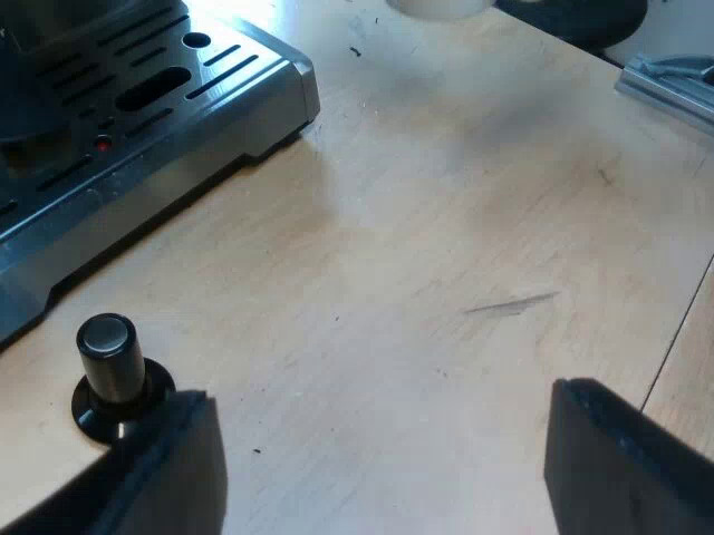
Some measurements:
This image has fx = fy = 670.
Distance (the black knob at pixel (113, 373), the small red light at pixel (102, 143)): 0.16 meters
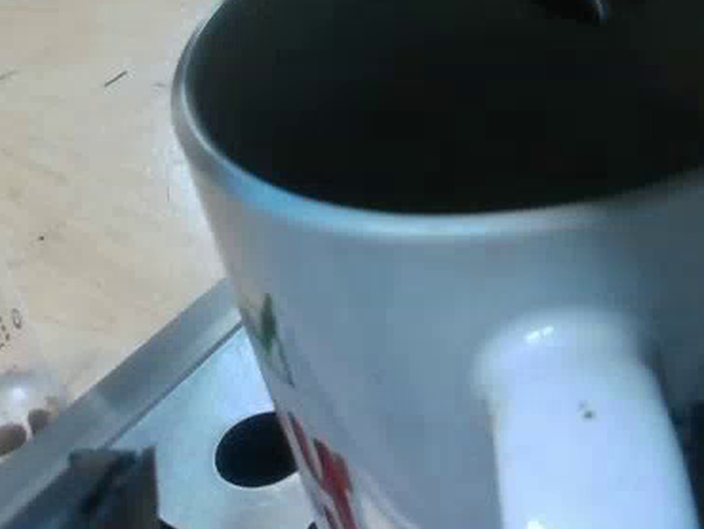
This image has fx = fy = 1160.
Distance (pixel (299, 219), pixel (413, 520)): 0.05 meters
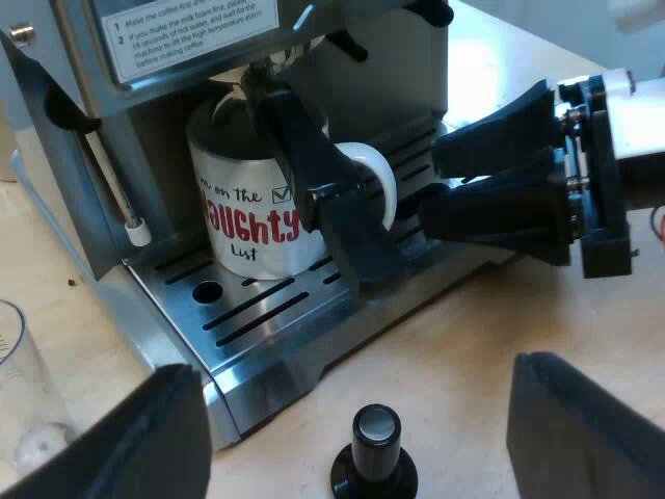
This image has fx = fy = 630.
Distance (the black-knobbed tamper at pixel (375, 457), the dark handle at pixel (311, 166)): 0.15 meters
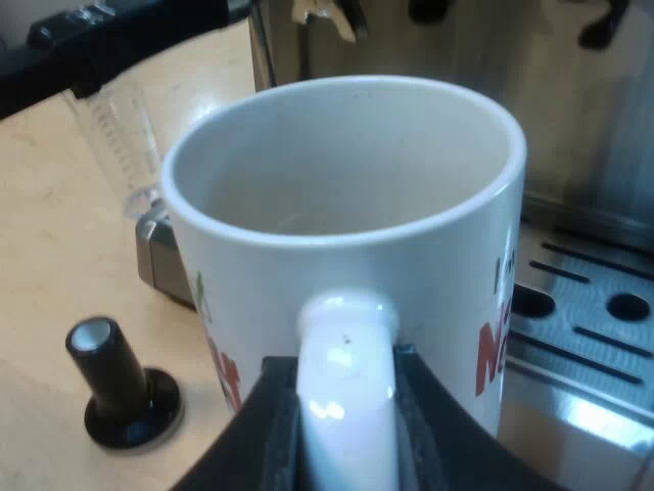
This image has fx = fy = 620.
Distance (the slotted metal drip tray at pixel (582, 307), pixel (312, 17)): 0.19 meters
